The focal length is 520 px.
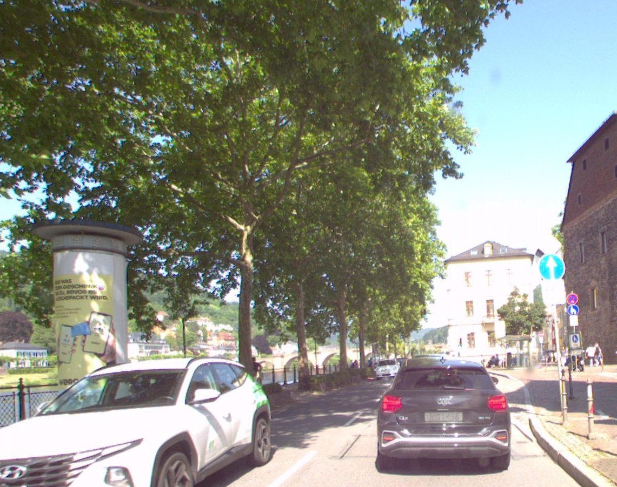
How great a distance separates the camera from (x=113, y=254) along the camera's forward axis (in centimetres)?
1163

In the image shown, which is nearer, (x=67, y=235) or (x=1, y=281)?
(x=67, y=235)

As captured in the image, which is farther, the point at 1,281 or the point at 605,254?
the point at 605,254

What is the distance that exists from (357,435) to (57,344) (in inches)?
234

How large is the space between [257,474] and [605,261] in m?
43.7

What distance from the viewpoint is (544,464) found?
6.33 metres

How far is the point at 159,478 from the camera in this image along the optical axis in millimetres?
5177

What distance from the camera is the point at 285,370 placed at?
35451mm

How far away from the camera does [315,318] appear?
150 feet

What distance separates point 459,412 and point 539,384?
15309 mm

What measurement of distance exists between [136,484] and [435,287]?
48821 millimetres

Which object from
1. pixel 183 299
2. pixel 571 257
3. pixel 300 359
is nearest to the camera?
pixel 183 299

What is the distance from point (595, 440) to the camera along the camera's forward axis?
651 centimetres

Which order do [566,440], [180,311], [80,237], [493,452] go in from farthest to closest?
[180,311] → [80,237] → [566,440] → [493,452]

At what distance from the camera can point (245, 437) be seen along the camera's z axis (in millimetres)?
7149

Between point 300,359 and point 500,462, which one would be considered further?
point 300,359

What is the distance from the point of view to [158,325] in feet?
77.2

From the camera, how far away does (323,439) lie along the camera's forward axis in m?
9.43

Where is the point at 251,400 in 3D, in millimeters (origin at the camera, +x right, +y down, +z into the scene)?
(-794, 2216, 7613)

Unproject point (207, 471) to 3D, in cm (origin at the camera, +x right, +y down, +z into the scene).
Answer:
(-111, 250, 585)

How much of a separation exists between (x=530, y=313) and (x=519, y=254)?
89.2ft

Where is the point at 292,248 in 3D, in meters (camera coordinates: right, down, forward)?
(-0.50, 0.27, 23.62)

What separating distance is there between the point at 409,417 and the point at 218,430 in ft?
7.41
